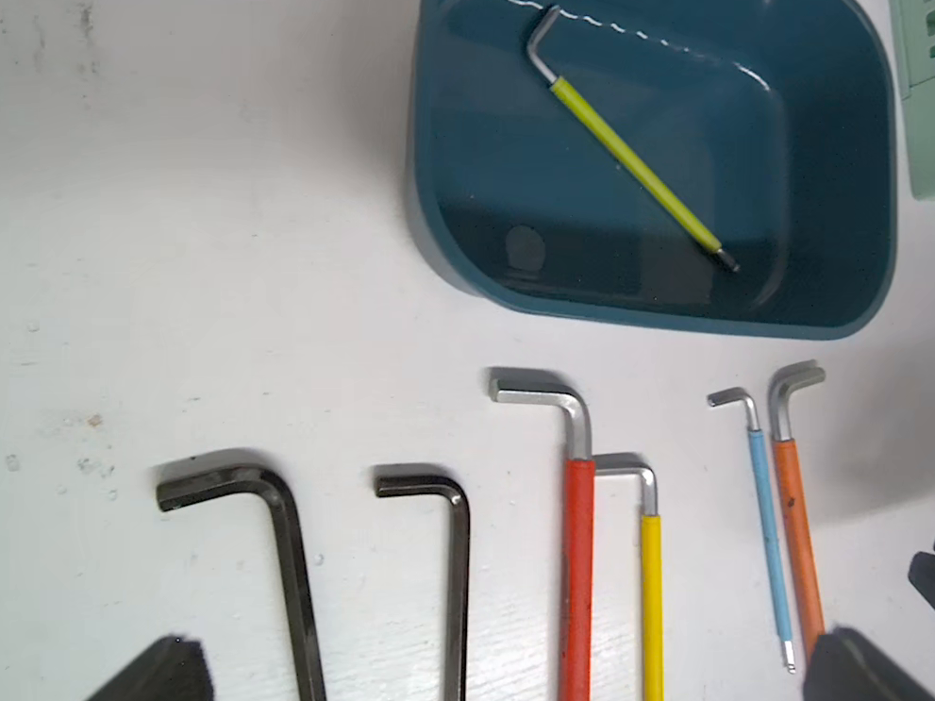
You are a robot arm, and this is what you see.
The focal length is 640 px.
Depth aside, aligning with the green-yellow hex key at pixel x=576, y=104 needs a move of 3 cm to the right and 3 cm up.
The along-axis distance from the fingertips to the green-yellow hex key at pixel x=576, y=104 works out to 26 cm.
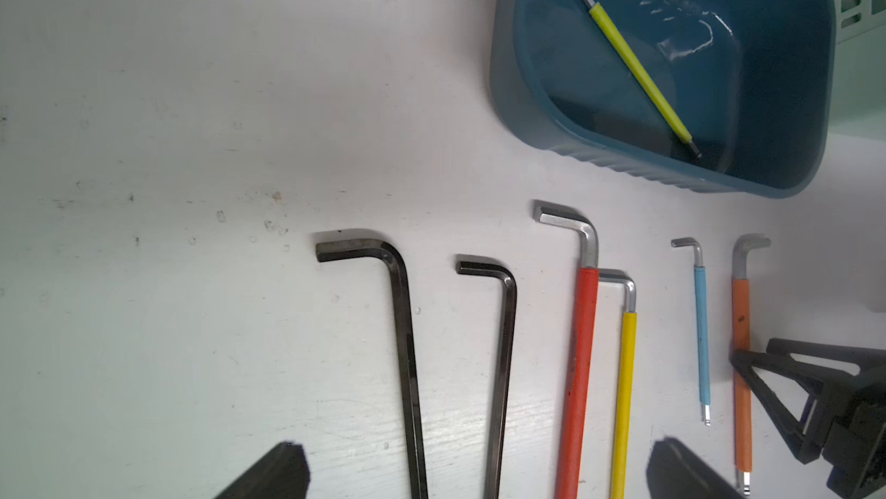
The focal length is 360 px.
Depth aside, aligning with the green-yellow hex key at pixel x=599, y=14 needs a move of 8 cm to the right and 11 cm up.
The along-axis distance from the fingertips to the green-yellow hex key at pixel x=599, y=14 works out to 23 cm.
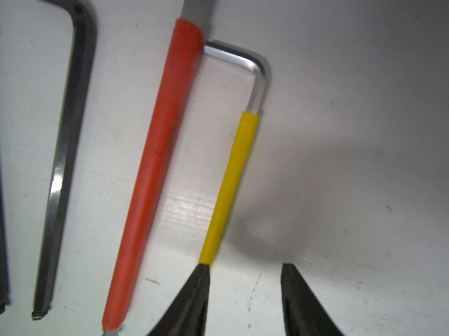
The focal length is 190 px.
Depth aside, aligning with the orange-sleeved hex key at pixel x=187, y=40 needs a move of 3 cm to the left and 10 cm up.
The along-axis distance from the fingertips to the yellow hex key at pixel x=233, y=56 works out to 5 cm.
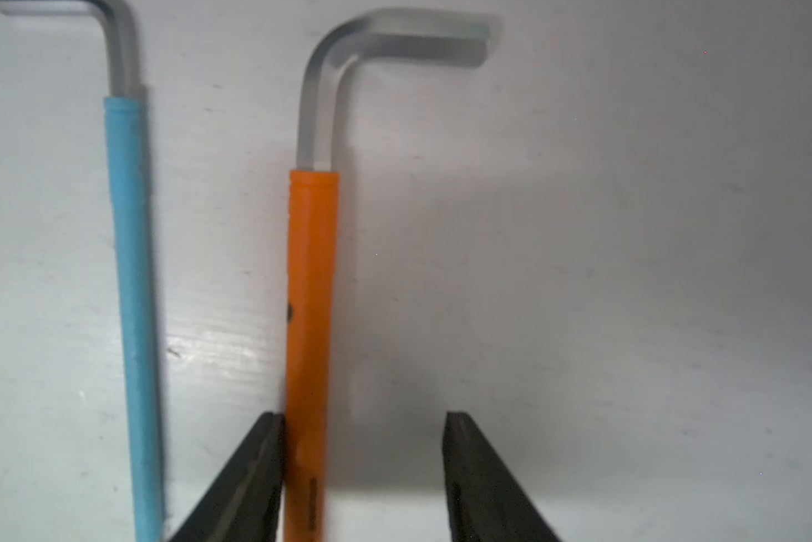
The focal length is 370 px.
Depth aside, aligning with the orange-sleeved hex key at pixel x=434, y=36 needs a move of 2 cm to the right and 8 cm up.
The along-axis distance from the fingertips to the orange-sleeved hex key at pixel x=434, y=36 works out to 4 cm.
